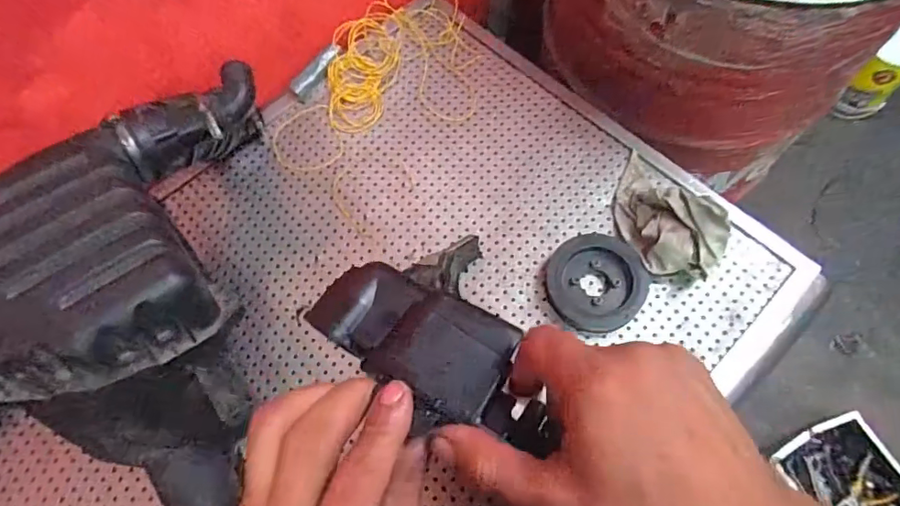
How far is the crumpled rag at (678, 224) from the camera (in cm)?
75.0
